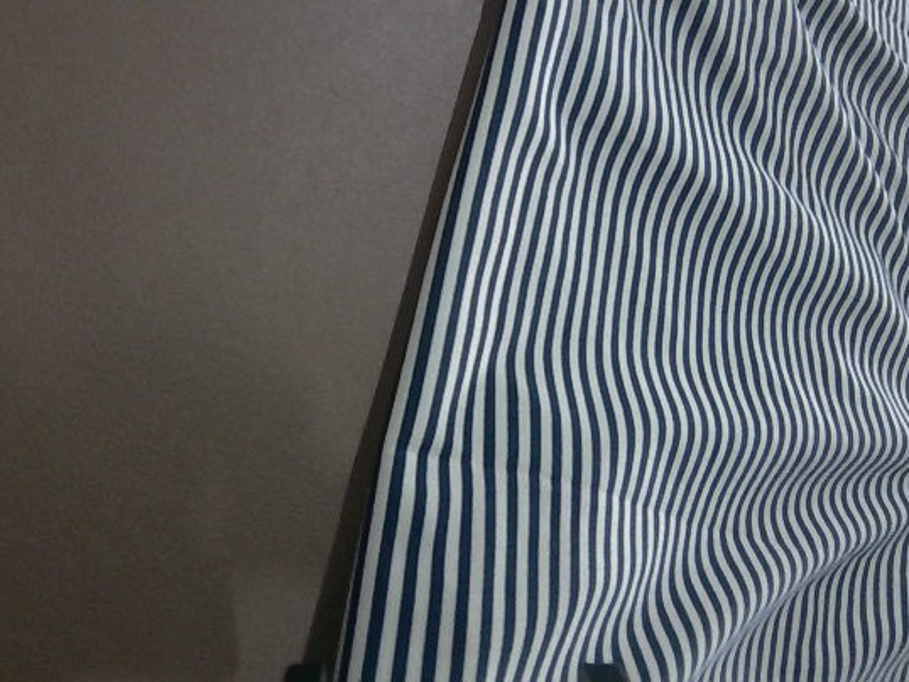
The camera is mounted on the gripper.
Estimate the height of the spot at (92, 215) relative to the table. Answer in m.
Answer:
about 0.000 metres
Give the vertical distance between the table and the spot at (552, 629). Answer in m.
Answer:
about 0.016 metres
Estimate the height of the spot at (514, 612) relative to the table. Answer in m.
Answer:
about 0.016 metres
